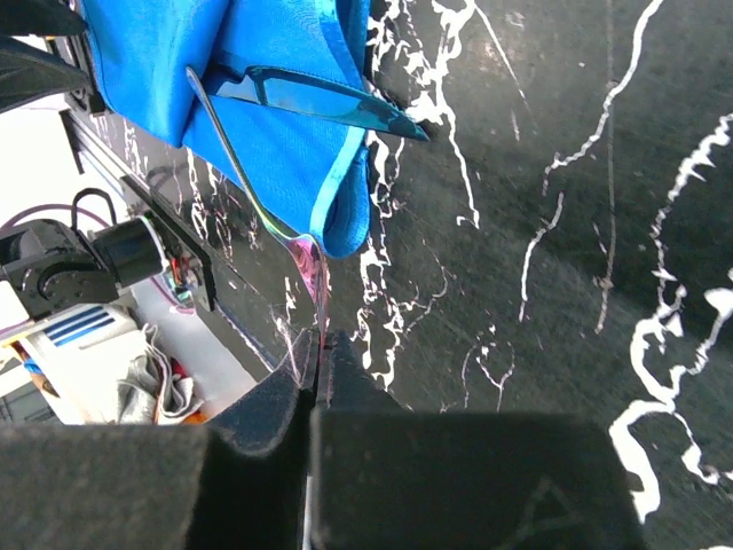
**ok so the spot at pixel x=550, y=210 and the spot at pixel x=427, y=264, which one is further away from the camera in this shot
Use a full sentence.**
Of the spot at pixel x=550, y=210 and the spot at pixel x=427, y=264, the more distant from the viewpoint is the spot at pixel x=427, y=264.

**ok so the spot at pixel x=479, y=95 and the spot at pixel x=450, y=284, which one is further away from the camera in this shot
Use a full sentence.**
Of the spot at pixel x=479, y=95 and the spot at pixel x=450, y=284, the more distant from the viewpoint is the spot at pixel x=450, y=284.

**ok so the spot at pixel x=393, y=48 and the spot at pixel x=186, y=380, which one is further away from the camera in this shot
Use a full sentence.**
Of the spot at pixel x=393, y=48 and the spot at pixel x=186, y=380, the more distant from the viewpoint is the spot at pixel x=186, y=380.

**I need to know if the spot at pixel x=449, y=384 is closer than 10 cm to the camera. (yes/no)**
No.

**distance from the spot at pixel x=449, y=384 to the spot at pixel x=450, y=284? Report lengths in centimeters. Use a full sentence.**
The 3D distance between the spot at pixel x=449, y=384 and the spot at pixel x=450, y=284 comes to 5.6 cm.

**What is the true 3D distance from the spot at pixel x=393, y=48 to the spot at pixel x=550, y=210? Report lengths in centimeters. Use a full sentence.**
Measured point to point, the spot at pixel x=393, y=48 and the spot at pixel x=550, y=210 are 8.2 cm apart.

